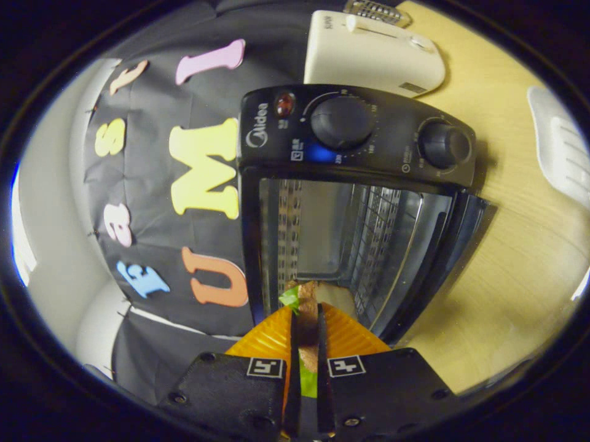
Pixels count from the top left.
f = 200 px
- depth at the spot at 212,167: 59 centimeters
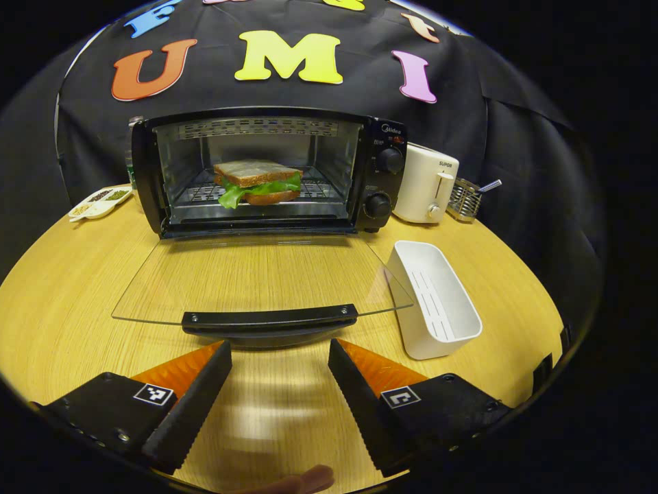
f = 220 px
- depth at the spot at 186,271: 22 centimeters
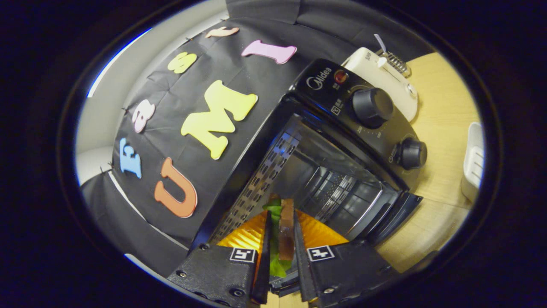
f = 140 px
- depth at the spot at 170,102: 57 centimeters
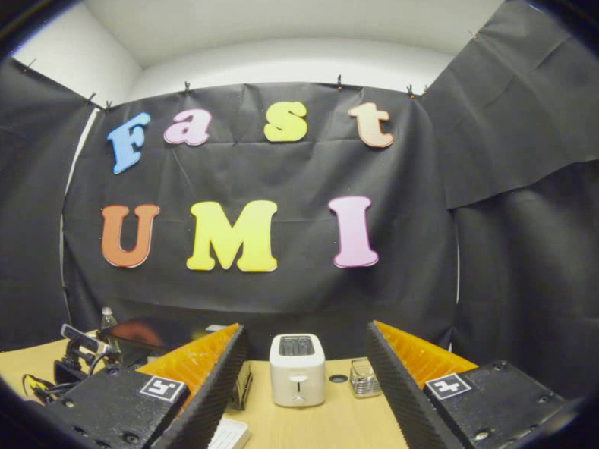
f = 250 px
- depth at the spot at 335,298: 86 centimeters
